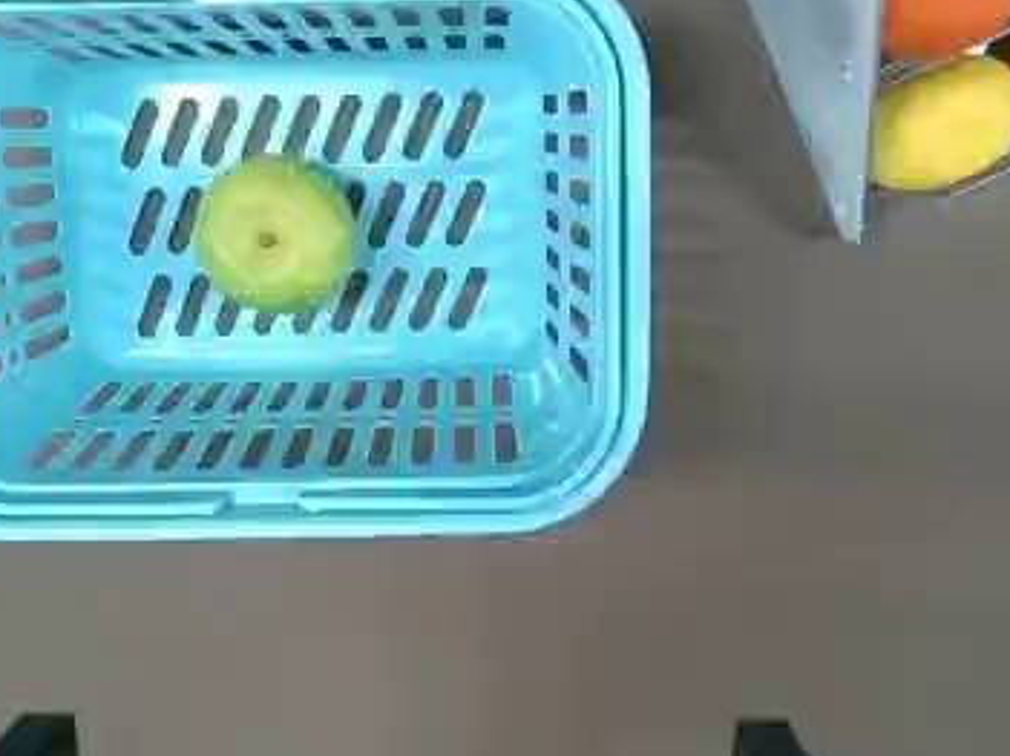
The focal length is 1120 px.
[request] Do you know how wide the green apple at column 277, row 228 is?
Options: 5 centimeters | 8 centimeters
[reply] 8 centimeters
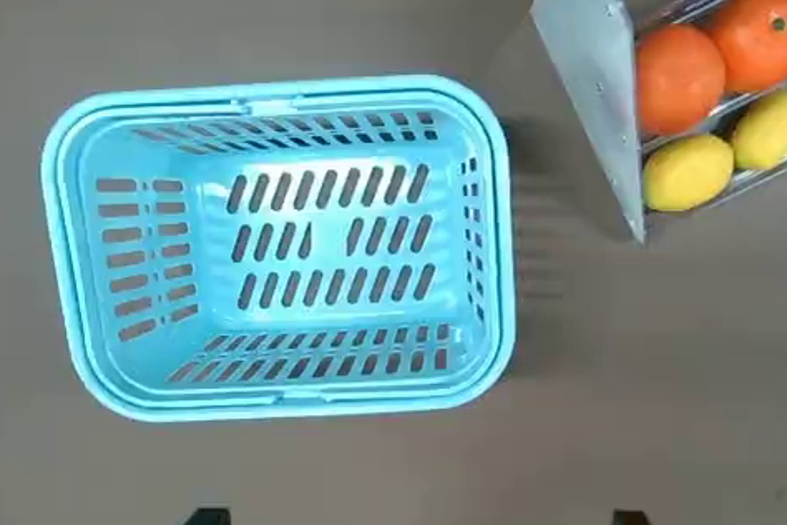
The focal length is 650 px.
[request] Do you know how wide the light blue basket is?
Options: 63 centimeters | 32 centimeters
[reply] 32 centimeters
